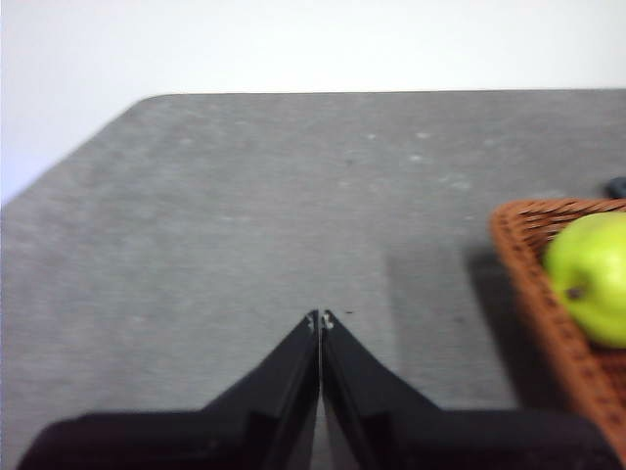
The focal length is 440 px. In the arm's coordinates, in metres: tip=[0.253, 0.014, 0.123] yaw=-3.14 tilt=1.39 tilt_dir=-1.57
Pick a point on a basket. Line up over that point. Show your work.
Basket: at (528, 284)
Going straight down, the gripper lands: below the image
Error right in the image ~ 0.106 m
Error up in the image ~ 0.082 m
Image right, in the arm's axes = (cos(yaw), sin(yaw)) = (cos(-3.14), sin(-3.14)) = (-1.000, -0.002)
Image up, in the arm's axes = (-sin(yaw), cos(yaw)) = (0.002, -1.000)
Move = error right * image right + error up * image up = 0.106 * (-1.000, -0.002) + 0.082 * (0.002, -1.000) = (-0.106, -0.082) m
New position = tip + move = (0.253, 0.014) + (-0.106, -0.082) = (0.147, -0.068) m
Distance to move = sqrt((-0.106)**2 + (-0.082)**2) = 0.134 m
Lined up before the move (within 0.02 m)? 0.134 >= 0.02, so no
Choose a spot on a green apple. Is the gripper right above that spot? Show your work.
Green apple: at (592, 274)
Going straight down, the gripper lands: below the image
Error right in the image ~ 0.138 m
Error up in the image ~ 0.084 m
Image right, in the arm's axes = (cos(yaw), sin(yaw)) = (cos(-3.14), sin(-3.14)) = (-1.000, -0.002)
Image up, in the arm's axes = (-sin(yaw), cos(yaw)) = (0.002, -1.000)
Move = error right * image right + error up * image up = 0.138 * (-1.000, -0.002) + 0.084 * (0.002, -1.000) = (-0.138, -0.084) m
New position = tip + move = (0.253, 0.014) + (-0.138, -0.084) = (0.115, -0.070) m
Distance to move = sqrt((-0.138)**2 + (-0.084)**2) = 0.162 m
Lined up (within 0.02 m)? 0.162 >= 0.02, so no
